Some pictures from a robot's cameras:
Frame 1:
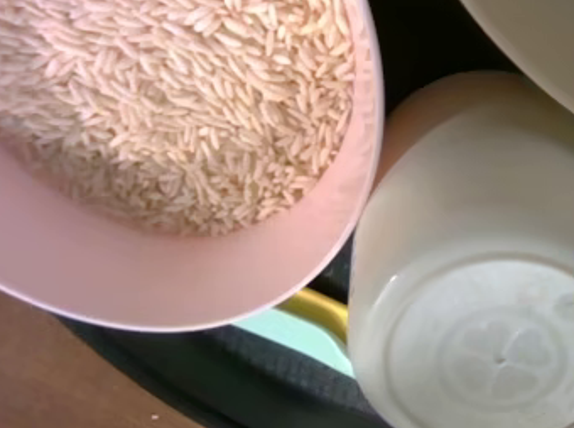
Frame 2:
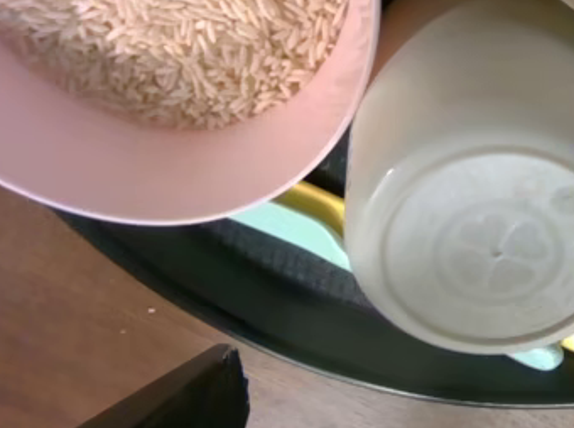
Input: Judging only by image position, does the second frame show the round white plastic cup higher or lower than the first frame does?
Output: Higher.
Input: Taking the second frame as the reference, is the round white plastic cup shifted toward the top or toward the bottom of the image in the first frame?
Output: Toward the bottom.
